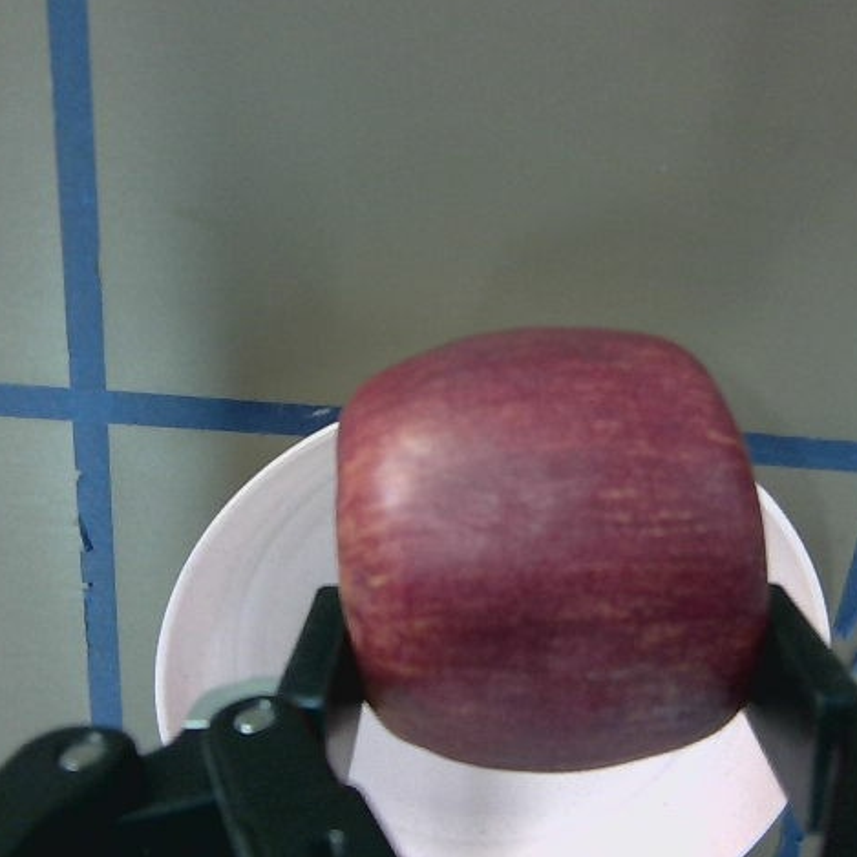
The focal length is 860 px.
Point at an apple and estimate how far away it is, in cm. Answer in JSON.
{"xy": [556, 594], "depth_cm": 12.5}
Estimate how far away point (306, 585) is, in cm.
25.8
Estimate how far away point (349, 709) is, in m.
0.137
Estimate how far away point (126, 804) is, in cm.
9.9
